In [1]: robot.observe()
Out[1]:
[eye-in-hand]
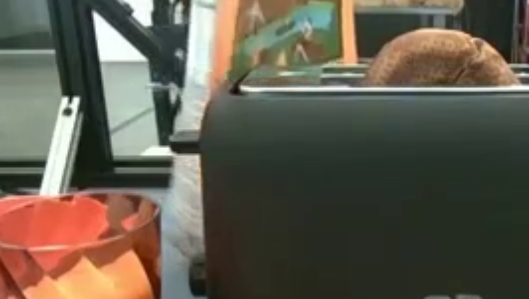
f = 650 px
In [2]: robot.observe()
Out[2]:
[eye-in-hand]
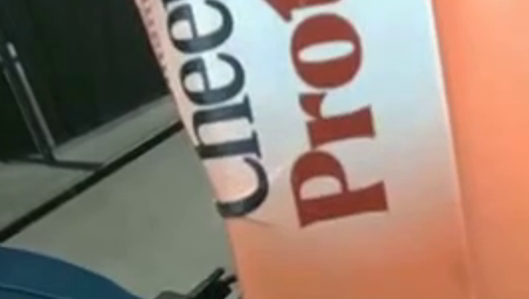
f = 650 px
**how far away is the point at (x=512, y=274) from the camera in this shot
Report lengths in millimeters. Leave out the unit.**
68

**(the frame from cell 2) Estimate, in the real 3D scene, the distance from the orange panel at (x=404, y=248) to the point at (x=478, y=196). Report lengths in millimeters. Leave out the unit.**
10

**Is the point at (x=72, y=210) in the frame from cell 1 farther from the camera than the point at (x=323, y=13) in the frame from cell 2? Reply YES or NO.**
YES

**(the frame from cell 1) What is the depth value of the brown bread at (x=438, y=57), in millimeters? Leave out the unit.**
336

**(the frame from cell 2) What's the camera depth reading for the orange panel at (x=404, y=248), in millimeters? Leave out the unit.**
68

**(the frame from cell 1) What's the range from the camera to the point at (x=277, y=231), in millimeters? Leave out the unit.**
341

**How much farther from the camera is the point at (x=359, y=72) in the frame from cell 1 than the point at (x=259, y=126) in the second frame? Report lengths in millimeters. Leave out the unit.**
302

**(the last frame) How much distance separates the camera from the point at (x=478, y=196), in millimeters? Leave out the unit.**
67

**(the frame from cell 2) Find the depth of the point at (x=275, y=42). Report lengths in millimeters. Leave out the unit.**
68

